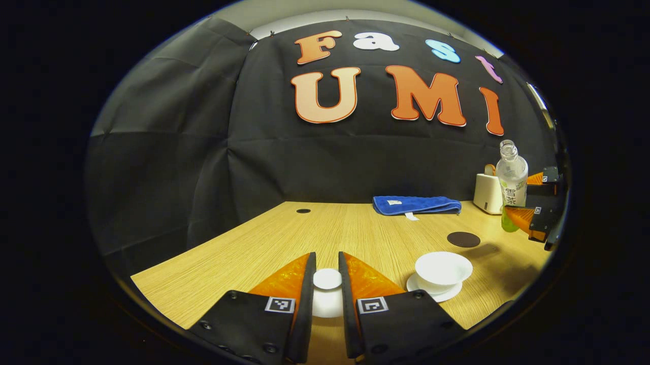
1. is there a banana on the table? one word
No
2. How far apart, point to point, are the wood-grain table seen at (325, 233) and the point at (410, 88)? Answer in a sentence.
The real-world distance between the wood-grain table seen at (325, 233) and the point at (410, 88) is approximately 0.713 m.
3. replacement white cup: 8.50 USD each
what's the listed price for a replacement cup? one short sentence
A replacement white cup costs 8.50 USD.
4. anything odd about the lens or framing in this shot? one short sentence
It's a fisheye view with strong curved distortion and black corners around the round image.
5. For this image, determine the depth of the point at (441, 121). Answer in a sentence.
The point at (441, 121) sits 0.502 m from the camera.
6. How far off is the folded blue towel seen at (416, 204) from whoever took this picture? Answer in a sentence.
Looking through the camera, the folded blue towel seen at (416, 204) is about 0.570 m away.
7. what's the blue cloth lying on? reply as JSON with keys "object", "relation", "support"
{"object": "blue cloth", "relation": "on", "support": "wooden table"}
